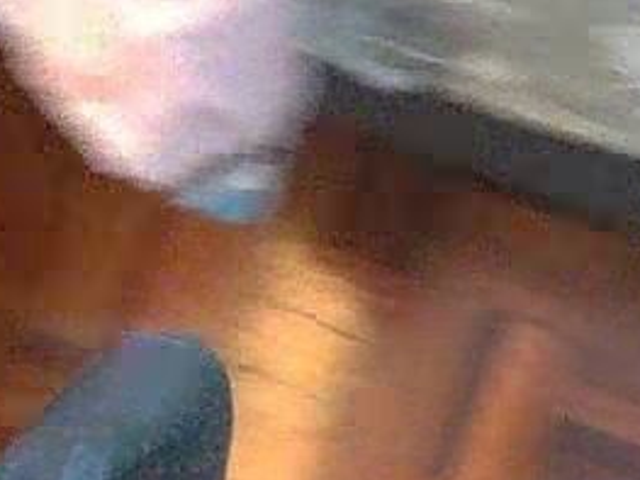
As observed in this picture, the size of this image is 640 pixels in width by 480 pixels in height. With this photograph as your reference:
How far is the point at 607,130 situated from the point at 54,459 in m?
0.418

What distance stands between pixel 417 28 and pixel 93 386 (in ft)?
1.241

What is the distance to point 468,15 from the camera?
414 millimetres

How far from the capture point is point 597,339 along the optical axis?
2.153 ft

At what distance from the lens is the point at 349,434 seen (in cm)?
68.0

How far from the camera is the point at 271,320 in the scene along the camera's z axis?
0.706m

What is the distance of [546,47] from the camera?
0.411 m

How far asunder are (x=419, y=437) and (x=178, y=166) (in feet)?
1.098

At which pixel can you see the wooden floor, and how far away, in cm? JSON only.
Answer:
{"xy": [424, 400], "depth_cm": 67.4}

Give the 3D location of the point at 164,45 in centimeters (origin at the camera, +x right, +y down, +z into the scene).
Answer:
(-5.3, -6.7, 36.6)

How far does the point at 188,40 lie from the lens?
1.197 feet

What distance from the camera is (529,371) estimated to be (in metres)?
0.663

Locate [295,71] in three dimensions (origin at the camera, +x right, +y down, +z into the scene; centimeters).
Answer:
(-0.9, -6.7, 41.6)

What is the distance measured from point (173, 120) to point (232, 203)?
0.059m

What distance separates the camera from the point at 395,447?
672mm
